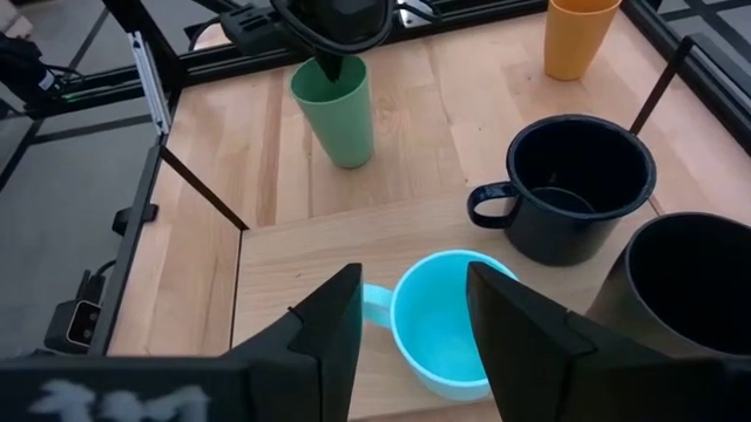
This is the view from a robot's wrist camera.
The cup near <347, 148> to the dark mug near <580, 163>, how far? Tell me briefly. 9.7 in
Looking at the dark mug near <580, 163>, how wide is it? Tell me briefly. Roughly 3.7 in.
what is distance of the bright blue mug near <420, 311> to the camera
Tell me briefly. Around 11.1 in.
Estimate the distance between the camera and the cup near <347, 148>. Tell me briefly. Approximately 17.7 in.
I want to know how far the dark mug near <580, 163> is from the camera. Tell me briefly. The camera is 13.1 in from the dark mug near <580, 163>.
